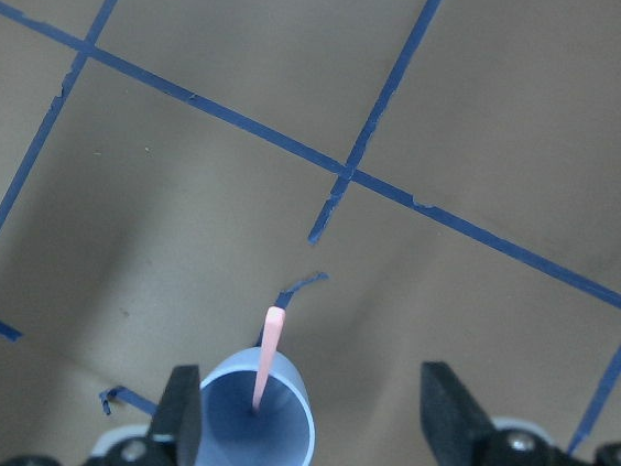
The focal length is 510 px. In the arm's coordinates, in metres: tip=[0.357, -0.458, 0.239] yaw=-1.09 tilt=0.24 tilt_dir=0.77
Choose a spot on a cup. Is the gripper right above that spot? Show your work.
Cup: pixel (272, 437)
Where the gripper would land: (310, 311)
Offset right in the picture: about -0.029 m
Offset up in the picture: about -0.084 m
Picture right, in the arm's axes = (cos(yaw), sin(yaw)) = (cos(-1.09), sin(-1.09)) = (0.462, -0.887)
Picture up, in the arm's axes = (-sin(yaw), cos(yaw)) = (0.887, 0.462)
Move = offset right * picture right + offset up * picture up = -0.029 * (0.462, -0.887) + (-0.084) * (0.887, 0.462) = (-0.088, -0.013) m
New position = tip + move = (0.357, -0.458) + (-0.088, -0.013) = (0.269, -0.471) m
Length of the move = sqrt((-0.088)^2 + (-0.013)^2) = 0.089 m
Lined up (within 0.02 m)? 0.089 >= 0.02, so no
